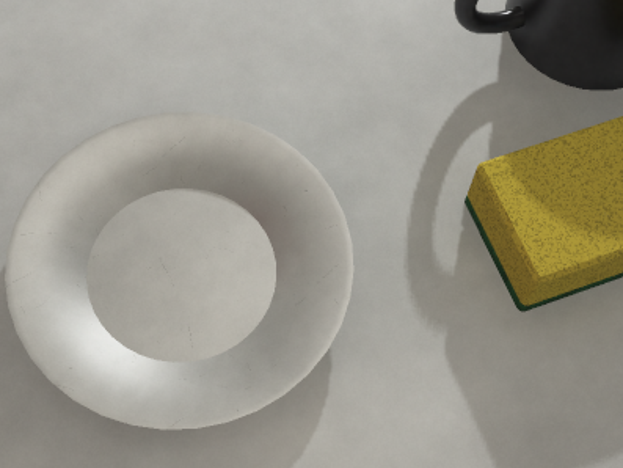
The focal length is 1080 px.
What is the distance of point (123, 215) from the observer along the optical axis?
0.484 metres

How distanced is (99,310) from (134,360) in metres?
0.029

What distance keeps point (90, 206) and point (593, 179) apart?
0.219m

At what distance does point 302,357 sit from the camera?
1.464ft

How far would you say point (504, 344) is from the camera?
469mm

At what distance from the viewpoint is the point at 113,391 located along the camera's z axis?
43.8 centimetres

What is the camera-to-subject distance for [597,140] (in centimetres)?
47.5

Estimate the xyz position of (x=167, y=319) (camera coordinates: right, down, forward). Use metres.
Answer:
(-0.062, 0.037, 0.463)

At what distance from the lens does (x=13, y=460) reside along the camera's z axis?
437 mm

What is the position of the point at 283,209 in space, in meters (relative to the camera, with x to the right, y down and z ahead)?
(-0.013, -0.011, 0.482)

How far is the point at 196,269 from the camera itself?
0.474m

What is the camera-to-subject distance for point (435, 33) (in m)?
0.539
